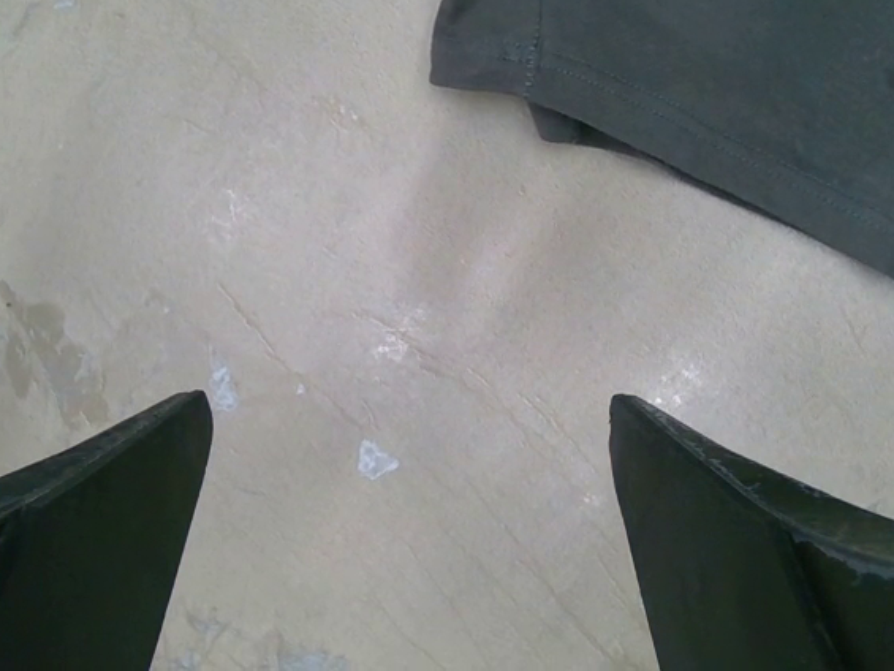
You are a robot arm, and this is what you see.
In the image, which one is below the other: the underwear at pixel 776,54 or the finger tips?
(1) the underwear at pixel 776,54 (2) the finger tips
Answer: 2
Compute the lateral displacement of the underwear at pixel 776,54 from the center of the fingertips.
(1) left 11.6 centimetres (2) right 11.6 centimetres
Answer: 2
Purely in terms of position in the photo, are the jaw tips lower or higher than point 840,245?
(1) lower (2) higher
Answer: 1
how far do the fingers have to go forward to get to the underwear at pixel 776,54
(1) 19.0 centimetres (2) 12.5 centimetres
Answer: 2
